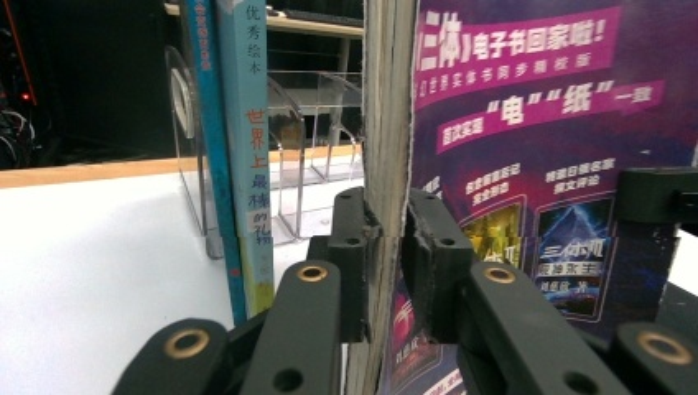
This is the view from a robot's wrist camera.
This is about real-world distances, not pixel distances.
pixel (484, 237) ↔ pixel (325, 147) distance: 29.4 centimeters
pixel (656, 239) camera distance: 16.7 centimeters
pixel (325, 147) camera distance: 42.3 centimeters
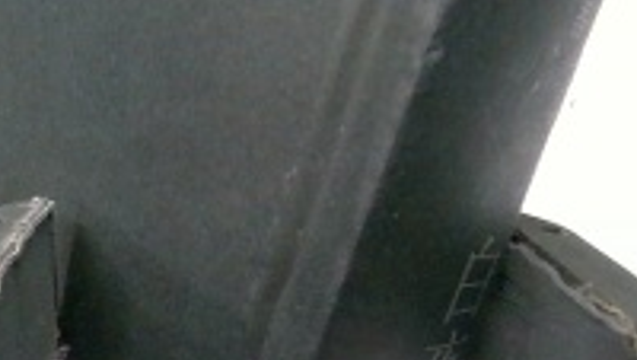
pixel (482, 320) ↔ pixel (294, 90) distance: 4.1 centimeters
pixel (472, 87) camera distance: 7.3 centimeters
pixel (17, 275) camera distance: 7.1 centimeters
